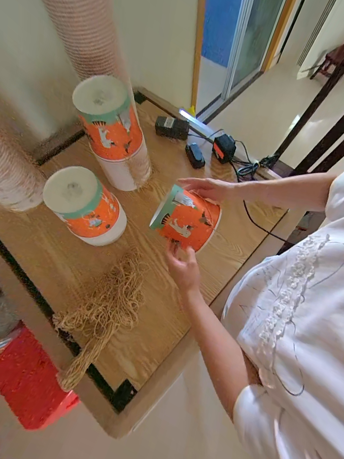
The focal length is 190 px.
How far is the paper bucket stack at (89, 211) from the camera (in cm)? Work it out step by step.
Endpoints: (54, 172), (117, 239)
Real span ≈ 26.6 cm
Apparent span = sqrt((117 - 54)^2 + (239 - 172)^2) = 92 px
Distance = focal length * real span / apparent span = 190 * 26.6 / 92 = 54.9 cm
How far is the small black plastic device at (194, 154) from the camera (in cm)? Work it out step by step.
Endpoints: (189, 143), (200, 168)
Real span ≈ 10.7 cm
Apparent span = sqrt((200 - 189)^2 + (168 - 143)^2) = 27 px
Distance = focal length * real span / apparent span = 190 * 10.7 / 27 = 75.3 cm
